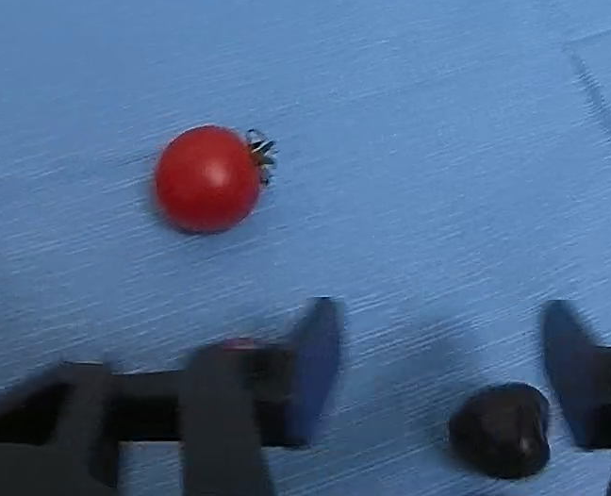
[INFO] point (14, 352) z distance from camera (m): 0.20
[INFO] estimated depth of point (57, 107) (m): 0.23
[INFO] point (8, 109) depth from viewpoint (m): 0.23
[INFO] the dark fruit at (503, 428) distance to camera (m): 0.16
[INFO] point (595, 186) compared to point (83, 8), nearer: point (595, 186)
[INFO] point (406, 248) distance from viewpoint (m): 0.21
[INFO] point (522, 131) camera distance (m): 0.22
